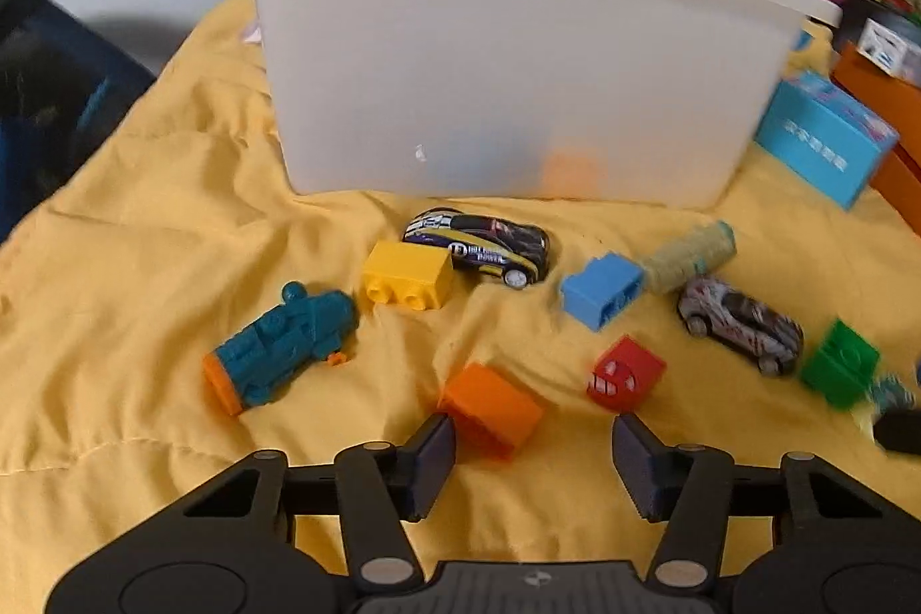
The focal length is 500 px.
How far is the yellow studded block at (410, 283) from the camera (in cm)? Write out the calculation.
Actual size ~ 2.6 cm
Edge pixels: (407, 310), (415, 244)
Size in pixels = sqrt((415 - 407)**2 + (310 - 244)**2) = 66 px
Distance = focal length * actual size / size in pixels = 500 * 2.6 / 66 = 19.7 cm
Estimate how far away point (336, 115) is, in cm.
19.5
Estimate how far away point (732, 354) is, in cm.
21.0
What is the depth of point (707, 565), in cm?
6.0
